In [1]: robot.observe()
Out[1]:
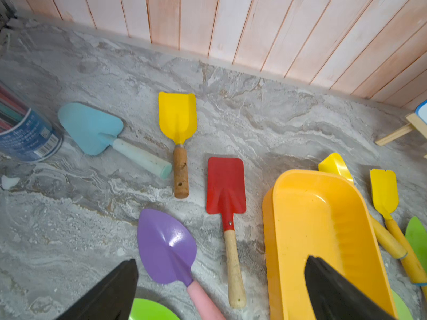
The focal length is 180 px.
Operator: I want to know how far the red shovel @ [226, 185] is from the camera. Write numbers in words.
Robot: twelve inches
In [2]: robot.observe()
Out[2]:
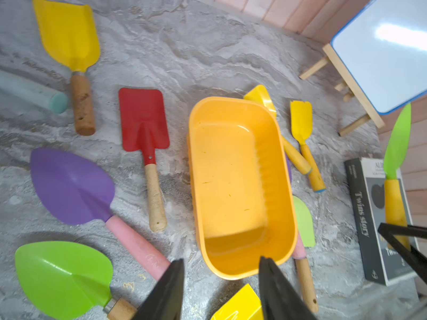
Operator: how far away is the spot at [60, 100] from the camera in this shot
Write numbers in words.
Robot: nine inches
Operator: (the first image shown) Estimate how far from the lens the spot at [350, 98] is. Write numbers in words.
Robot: eighteen inches
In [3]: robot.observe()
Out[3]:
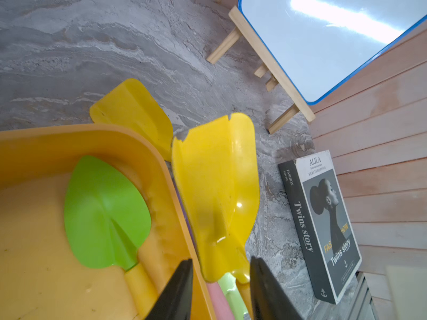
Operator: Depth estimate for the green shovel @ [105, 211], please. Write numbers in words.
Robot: seven inches
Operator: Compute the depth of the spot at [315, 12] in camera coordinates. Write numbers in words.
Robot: ten inches
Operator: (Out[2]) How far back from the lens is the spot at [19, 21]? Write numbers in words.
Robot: ten inches
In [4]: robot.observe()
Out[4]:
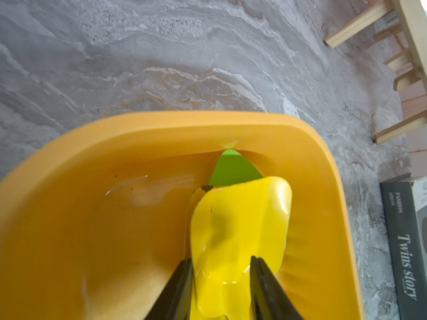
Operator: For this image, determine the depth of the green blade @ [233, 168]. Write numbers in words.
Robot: five inches
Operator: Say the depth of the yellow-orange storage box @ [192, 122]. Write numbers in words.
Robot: three inches
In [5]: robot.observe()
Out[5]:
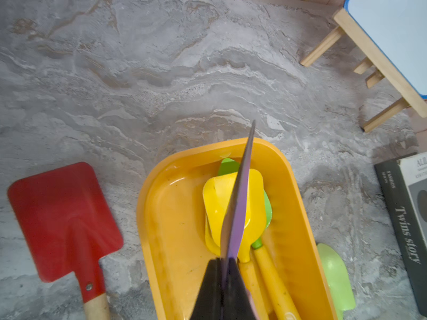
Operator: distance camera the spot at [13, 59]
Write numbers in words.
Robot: eight inches
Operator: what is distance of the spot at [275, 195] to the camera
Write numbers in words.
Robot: nine inches
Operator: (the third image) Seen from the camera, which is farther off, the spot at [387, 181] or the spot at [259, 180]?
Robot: the spot at [387, 181]
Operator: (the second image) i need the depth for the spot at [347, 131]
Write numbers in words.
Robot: eighteen inches
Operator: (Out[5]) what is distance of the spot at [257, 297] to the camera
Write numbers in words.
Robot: eight inches
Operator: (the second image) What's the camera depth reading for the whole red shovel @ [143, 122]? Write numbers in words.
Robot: eleven inches
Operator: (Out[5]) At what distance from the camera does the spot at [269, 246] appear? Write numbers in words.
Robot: nine inches
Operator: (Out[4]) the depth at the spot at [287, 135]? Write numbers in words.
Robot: four inches
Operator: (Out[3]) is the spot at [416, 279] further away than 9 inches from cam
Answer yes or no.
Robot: yes
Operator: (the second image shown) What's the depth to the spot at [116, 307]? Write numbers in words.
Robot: nine inches
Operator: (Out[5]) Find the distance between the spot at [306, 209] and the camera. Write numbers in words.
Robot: eleven inches
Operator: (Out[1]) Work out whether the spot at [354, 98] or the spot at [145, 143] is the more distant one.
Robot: the spot at [354, 98]
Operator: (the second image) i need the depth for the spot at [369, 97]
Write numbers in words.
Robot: sixteen inches
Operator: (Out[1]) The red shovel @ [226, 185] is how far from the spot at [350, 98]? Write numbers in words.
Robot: seventeen inches
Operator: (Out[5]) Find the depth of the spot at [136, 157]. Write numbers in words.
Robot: eight inches
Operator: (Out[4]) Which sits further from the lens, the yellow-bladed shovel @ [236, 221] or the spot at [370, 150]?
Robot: the spot at [370, 150]
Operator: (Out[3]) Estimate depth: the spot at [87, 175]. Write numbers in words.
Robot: seven inches
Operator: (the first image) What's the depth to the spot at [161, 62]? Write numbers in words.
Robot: fifteen inches
